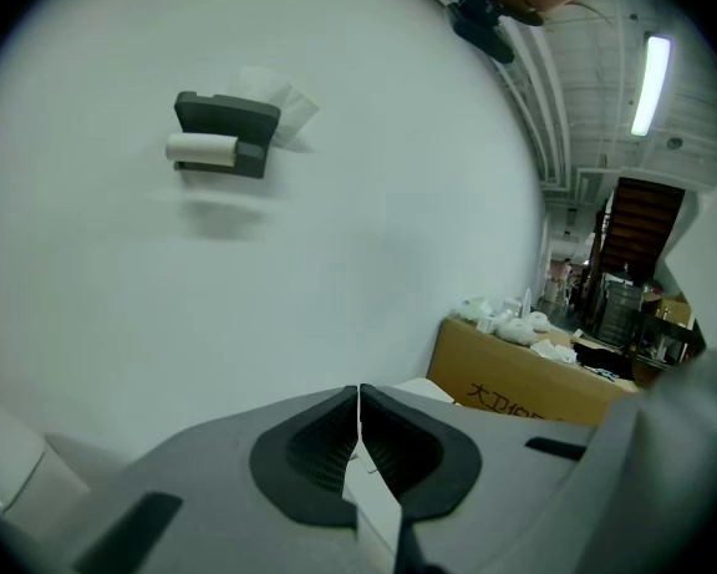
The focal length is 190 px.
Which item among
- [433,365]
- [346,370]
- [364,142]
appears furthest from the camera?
[433,365]

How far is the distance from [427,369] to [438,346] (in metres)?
0.126

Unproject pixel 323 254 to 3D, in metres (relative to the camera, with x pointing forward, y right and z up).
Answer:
(0.417, -0.079, 0.073)

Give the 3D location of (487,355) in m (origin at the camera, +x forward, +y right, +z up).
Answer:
(0.602, 0.479, -0.250)

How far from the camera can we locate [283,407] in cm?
7.4

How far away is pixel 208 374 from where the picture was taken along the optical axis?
0.316 meters

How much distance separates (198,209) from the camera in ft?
0.851

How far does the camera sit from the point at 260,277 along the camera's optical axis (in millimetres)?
350

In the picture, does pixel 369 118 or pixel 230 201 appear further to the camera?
pixel 369 118

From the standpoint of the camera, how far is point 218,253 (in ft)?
0.971

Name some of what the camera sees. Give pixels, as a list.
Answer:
- wall holder (224, 128)

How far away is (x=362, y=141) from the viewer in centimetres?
40.6

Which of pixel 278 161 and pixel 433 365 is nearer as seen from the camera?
pixel 278 161

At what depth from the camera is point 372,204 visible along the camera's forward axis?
46.2cm

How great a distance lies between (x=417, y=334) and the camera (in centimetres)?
69.4

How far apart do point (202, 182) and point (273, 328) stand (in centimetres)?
32.1

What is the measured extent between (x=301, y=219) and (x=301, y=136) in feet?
0.601

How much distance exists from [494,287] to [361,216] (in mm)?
1152
